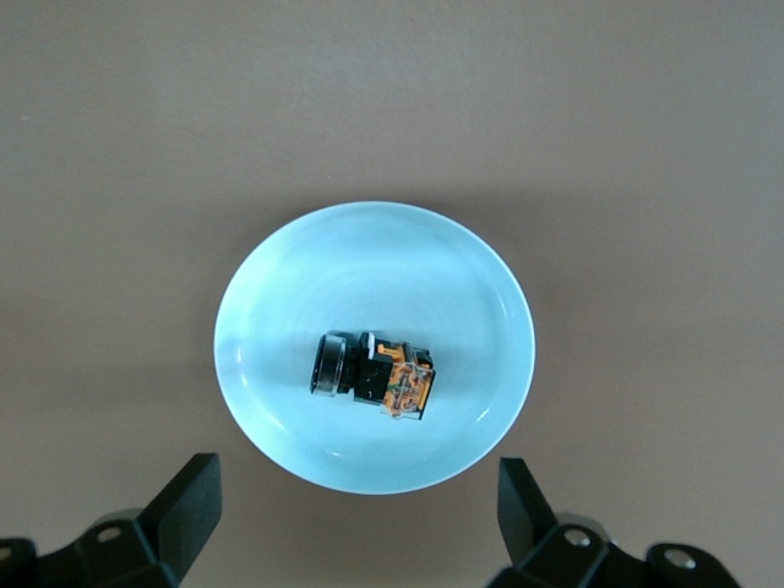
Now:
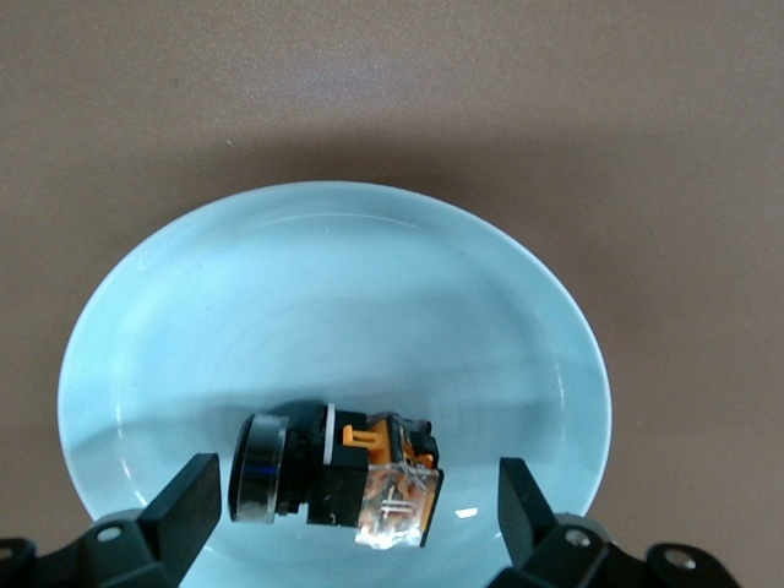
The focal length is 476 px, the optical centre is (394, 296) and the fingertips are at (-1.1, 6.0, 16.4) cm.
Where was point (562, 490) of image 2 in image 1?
[505, 398]
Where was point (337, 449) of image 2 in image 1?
[375, 353]
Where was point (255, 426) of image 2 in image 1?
[327, 341]
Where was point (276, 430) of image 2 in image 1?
[339, 344]
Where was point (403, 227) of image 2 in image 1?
[420, 230]
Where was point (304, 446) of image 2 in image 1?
[355, 352]
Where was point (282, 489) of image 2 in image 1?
[342, 375]
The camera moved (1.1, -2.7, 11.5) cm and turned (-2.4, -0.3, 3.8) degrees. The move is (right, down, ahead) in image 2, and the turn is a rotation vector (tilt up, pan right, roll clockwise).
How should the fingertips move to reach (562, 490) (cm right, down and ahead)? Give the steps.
Match in image 1: (505, 398)
Lens distortion: small
Corrected for the turn = (505, 398) rotated by (2.4, 0.3, -3.8) degrees = (513, 370)
Parallax in y = 370 - 490 = -120 px
Pixels from centre = 370 - 296 = 74 px
Depth = (focal length * move down - pixels from centre * move ahead) / parallax = (476 * (-2.7) - 74 * 11.5) / (-120) = (-1285.2 - 851) / (-120) = -2136.2 / (-120) = 17.8 cm
Right of the camera = (x - centre x) * depth / focal length = (562 - 394) * 17.8 / 476 = 6.3 cm
Down from the camera = (y - centre y) * depth / focal length = (490 - 296) * 17.8 / 476 = 7.3 cm
From the fingertips = (right, down, depth) - fingertips = (6.3, 7.3, 17.8) - (-1.1, 6.0, 16.4) = (7.4, 1.3, 1.4) cm
Would closing now pinch that exact spot? no
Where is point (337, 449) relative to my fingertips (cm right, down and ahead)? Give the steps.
Match in image 1: (375, 353)
Lens distortion: small
Corrected for the turn = (375, 353) rotated by (2.4, 0.3, -3.8) degrees = (381, 334)
Parallax in y = 334 - 449 = -115 px
Pixels from centre = 334 - 296 = 38 px
Depth = (focal length * move down - pixels from centre * move ahead) / parallax = (476 * (-2.7) - 38 * 11.5) / (-115) = (-1285.2 - 437) / (-115) = -1722.2 / (-115) = 15.0 cm
Right of the camera = (x - centre x) * depth / focal length = (337 - 394) * 15.0 / 476 = -1.8 cm
Down from the camera = (y - centre y) * depth / focal length = (449 - 296) * 15.0 / 476 = 4.8 cm
From the fingertips = (right, down, depth) - fingertips = (-1.8, 4.8, 15.0) - (-1.1, 6.0, 16.4) = (-0.7, -1.2, -1.4) cm
Would closing now pinch that exact spot? maybe
